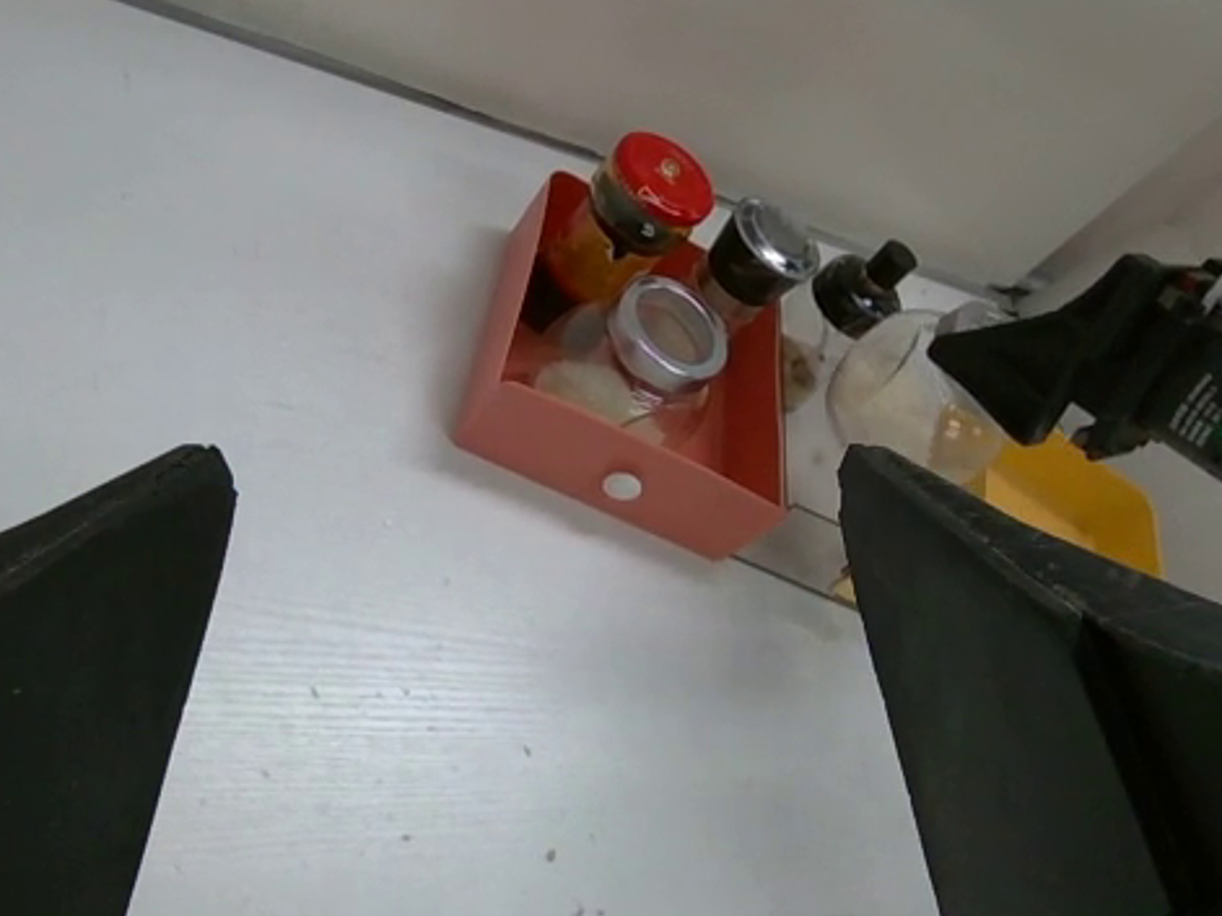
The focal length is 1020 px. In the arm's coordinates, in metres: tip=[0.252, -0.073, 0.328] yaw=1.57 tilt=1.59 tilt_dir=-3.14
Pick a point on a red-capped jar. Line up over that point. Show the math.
Red-capped jar: pixel (649, 190)
Where the gripper would land: (125, 904)
Gap right in the picture ≈ 0.163 m
Gap up in the picture ≈ 0.345 m
Picture right, in the arm's axes = (cos(yaw), sin(yaw)) = (cos(1.57), sin(1.57)) = (0.001, 1.000)
Picture up, in the arm's axes = (-sin(yaw), cos(yaw)) = (-1.000, 0.001)
Move = gap right × picture right + gap up × picture up = 0.163 × (0.001, 1.000) + 0.345 × (-1.000, 0.001) = (-0.345, 0.163) m
Target = tip + move = (0.252, -0.073) + (-0.345, 0.163) = (-0.093, 0.090) m
Length of the move = √((-0.345)² + 0.163²) = 0.382 m
Lined up before moving (within 0.02 m)? 0.382 ≥ 0.02, so no
